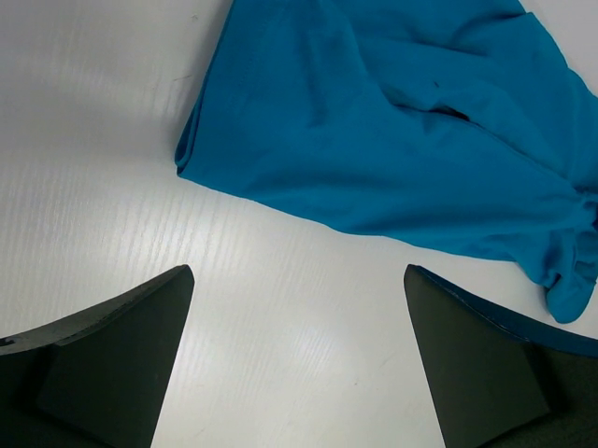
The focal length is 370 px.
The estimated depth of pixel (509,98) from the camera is 257 millimetres.
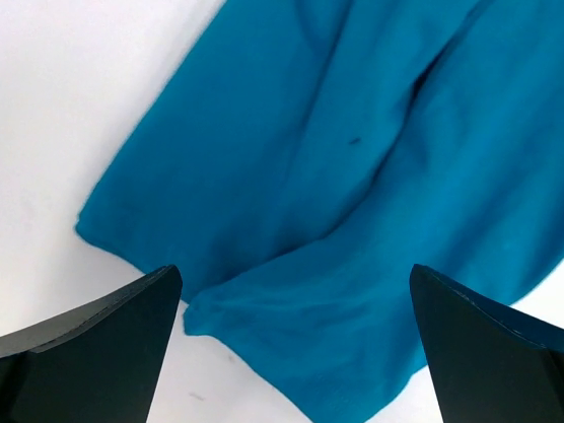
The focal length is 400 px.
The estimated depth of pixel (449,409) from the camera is 110 millimetres.
